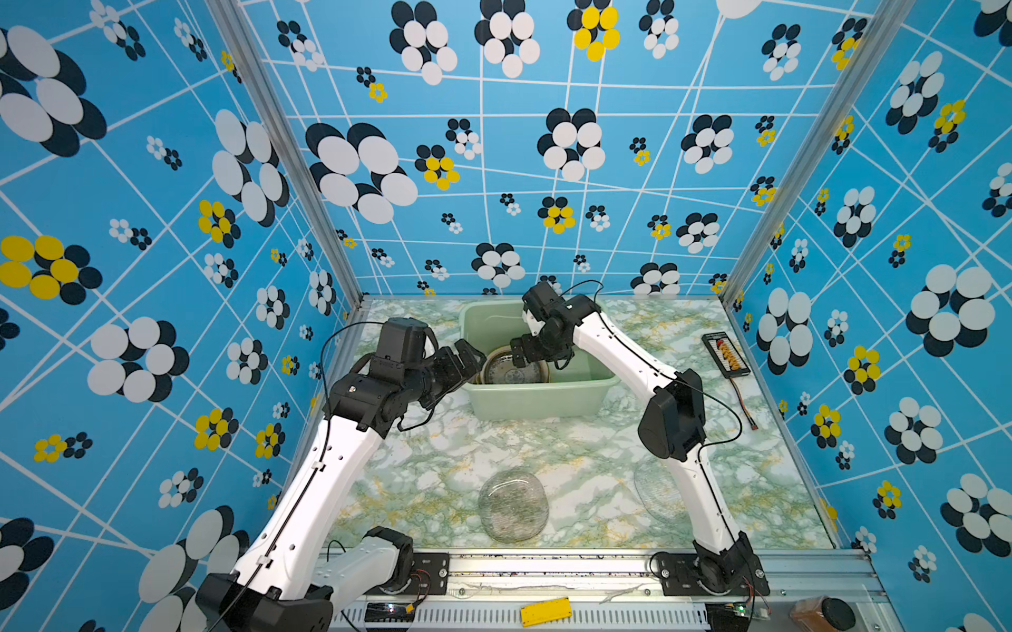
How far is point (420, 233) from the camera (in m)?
1.096
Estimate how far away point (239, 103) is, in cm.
75.2
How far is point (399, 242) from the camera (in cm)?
111.2
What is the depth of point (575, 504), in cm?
83.7
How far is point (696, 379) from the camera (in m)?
0.585
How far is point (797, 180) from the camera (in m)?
0.924
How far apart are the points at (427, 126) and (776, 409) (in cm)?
112.8
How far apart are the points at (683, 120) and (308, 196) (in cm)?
90.3
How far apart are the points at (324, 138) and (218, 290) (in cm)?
42.1
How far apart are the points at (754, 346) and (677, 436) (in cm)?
71.8
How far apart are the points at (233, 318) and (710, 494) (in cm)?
91.9
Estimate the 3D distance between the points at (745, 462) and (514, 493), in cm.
53.5
